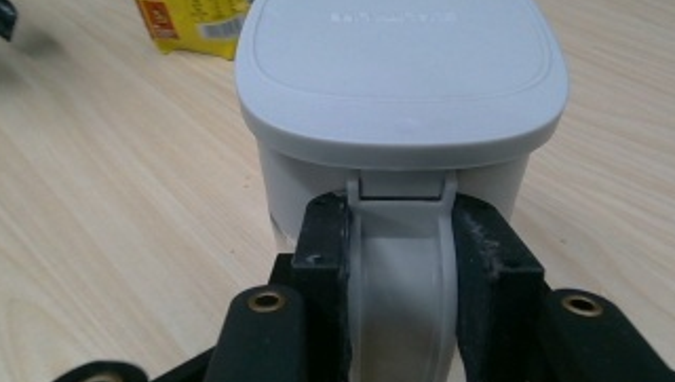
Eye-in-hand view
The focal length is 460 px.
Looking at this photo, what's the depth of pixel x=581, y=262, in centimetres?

19.7

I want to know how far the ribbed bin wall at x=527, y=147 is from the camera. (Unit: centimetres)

Not found

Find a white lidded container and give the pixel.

x=401, y=100

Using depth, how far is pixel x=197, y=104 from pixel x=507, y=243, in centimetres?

23.7

